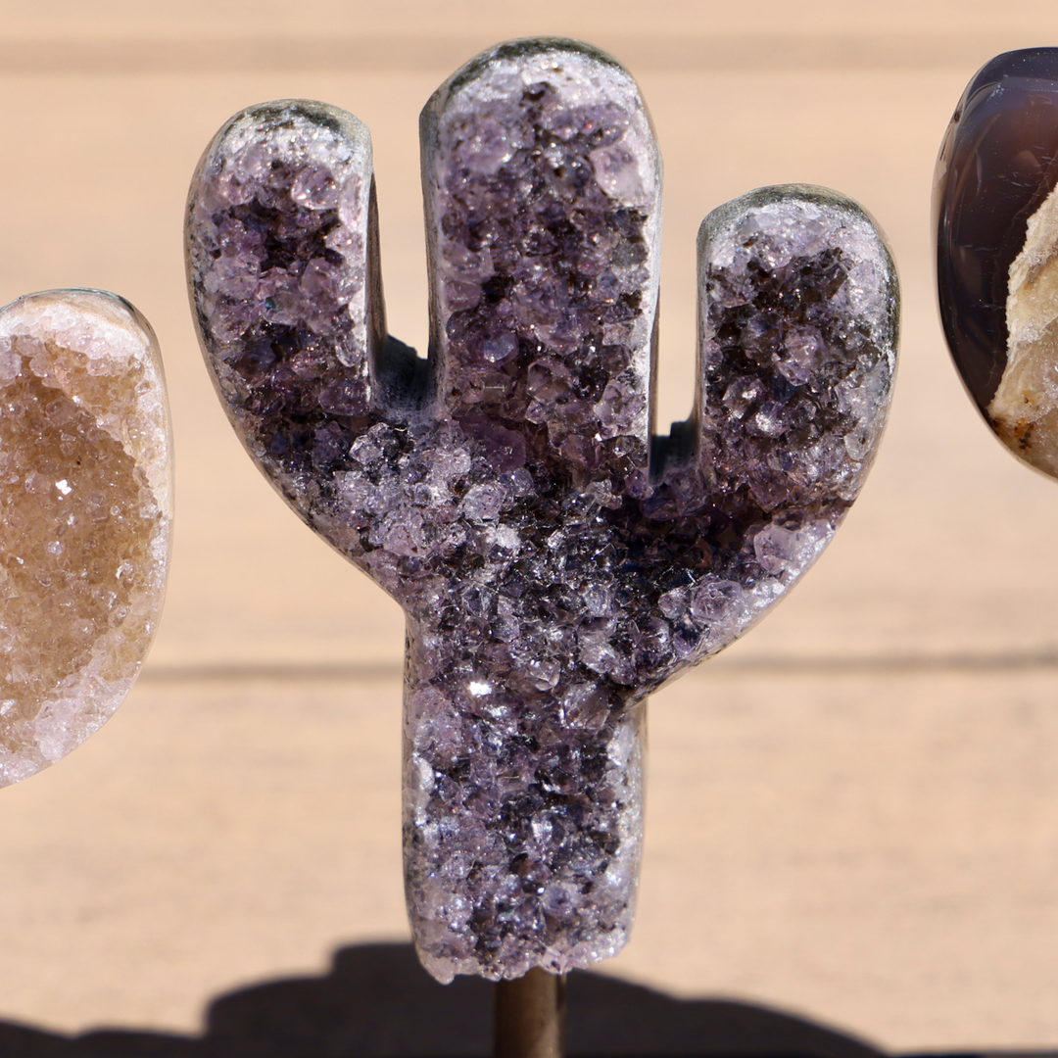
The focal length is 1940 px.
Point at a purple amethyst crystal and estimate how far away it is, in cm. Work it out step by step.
Pixel: (538, 453)
Endpoints: (500, 47), (589, 961)
Apparent size = √((589 − 500)² + (961 − 47)²) = 918 px
Physical size ≈ 10.1 cm
Depth = focal length × physical size ÷ apparent size = 1940 × 10.1 ÷ 918 = 21.3 cm
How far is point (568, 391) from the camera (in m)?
0.211
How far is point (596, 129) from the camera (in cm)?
20.1
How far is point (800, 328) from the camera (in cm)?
20.7
